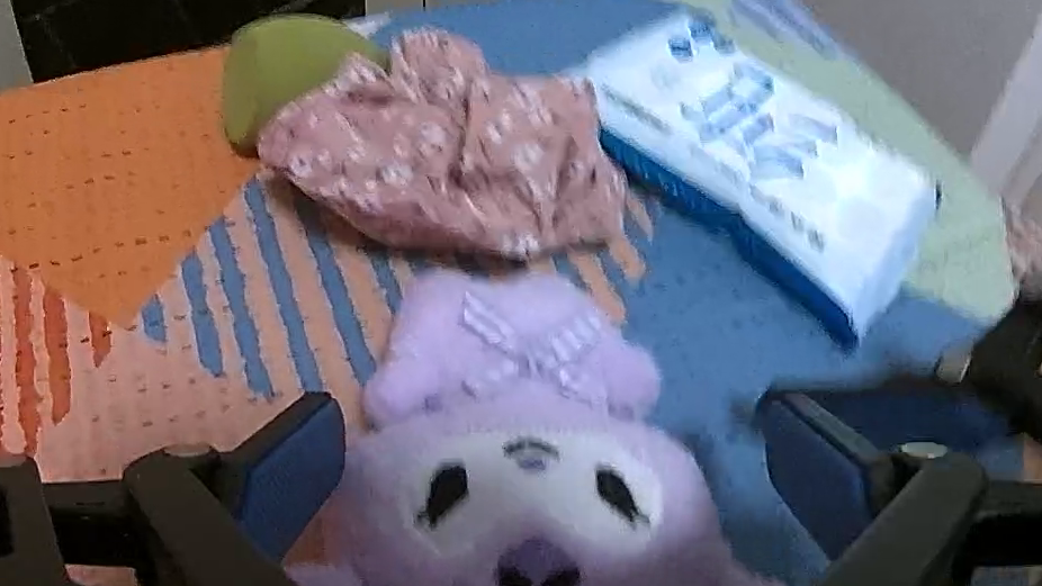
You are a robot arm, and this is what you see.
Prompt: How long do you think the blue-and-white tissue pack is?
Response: It's 12.1 centimetres long.

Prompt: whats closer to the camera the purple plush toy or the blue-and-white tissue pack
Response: It's the purple plush toy.

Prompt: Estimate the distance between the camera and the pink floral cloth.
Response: 20.2 centimetres or so.

